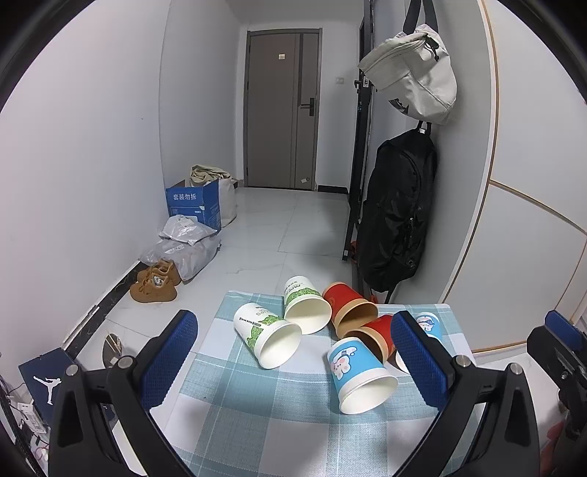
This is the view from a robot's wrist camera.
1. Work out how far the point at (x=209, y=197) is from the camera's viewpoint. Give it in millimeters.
1289 mm
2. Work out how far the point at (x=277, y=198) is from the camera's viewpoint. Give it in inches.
87.4 in
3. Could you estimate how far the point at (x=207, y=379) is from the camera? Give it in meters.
0.243 m
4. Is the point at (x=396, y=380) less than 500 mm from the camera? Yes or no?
yes
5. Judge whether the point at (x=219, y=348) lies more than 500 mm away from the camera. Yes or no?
no
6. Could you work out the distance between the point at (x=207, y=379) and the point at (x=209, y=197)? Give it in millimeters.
1222 mm
